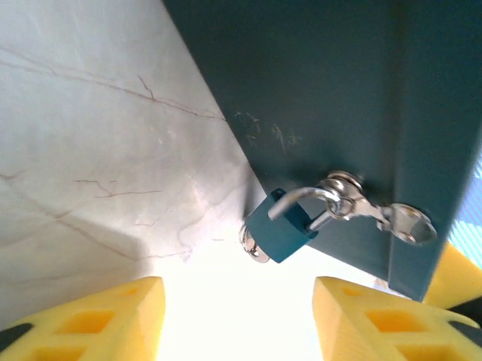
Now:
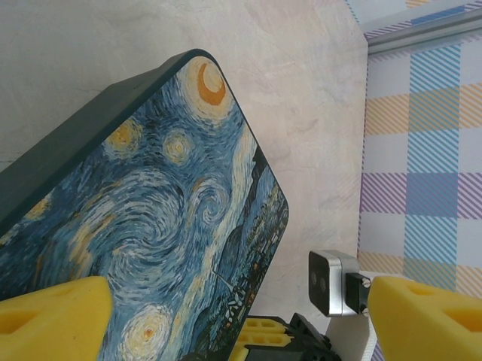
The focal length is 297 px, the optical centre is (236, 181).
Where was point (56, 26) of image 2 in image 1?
out of view
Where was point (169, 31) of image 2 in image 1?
out of view
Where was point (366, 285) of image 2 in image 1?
moved
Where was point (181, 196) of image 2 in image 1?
out of view
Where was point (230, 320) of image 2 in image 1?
moved
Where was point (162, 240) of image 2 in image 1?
out of view
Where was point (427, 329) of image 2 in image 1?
on the gripper
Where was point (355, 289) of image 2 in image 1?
moved
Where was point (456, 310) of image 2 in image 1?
on the gripper
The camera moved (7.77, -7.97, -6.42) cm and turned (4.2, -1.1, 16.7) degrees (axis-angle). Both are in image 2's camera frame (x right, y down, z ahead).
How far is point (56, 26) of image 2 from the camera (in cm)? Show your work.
In image 1: out of view, so can't triangulate
Depth ≈ 15.5 cm
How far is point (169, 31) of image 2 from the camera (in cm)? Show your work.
In image 1: out of view, so can't triangulate
Depth ≈ 21.5 cm
